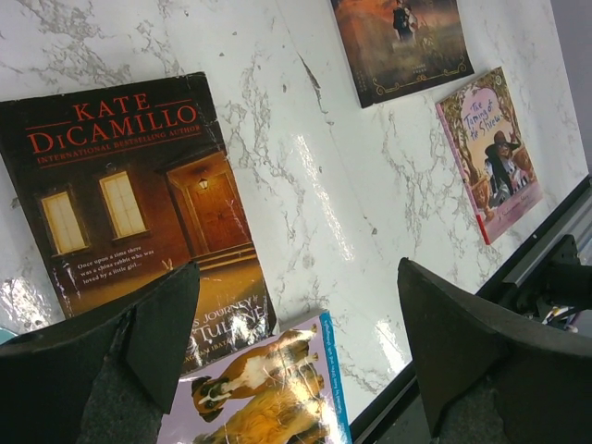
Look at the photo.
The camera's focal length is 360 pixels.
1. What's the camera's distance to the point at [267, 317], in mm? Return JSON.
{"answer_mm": 273}
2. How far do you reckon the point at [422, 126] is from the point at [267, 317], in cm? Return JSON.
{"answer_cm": 28.2}
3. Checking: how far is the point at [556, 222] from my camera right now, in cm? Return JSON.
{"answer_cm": 58.5}
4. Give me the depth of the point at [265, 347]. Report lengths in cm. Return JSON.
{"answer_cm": 28.9}
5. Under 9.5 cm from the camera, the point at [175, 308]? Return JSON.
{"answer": false}
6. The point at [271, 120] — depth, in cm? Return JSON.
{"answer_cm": 31.2}
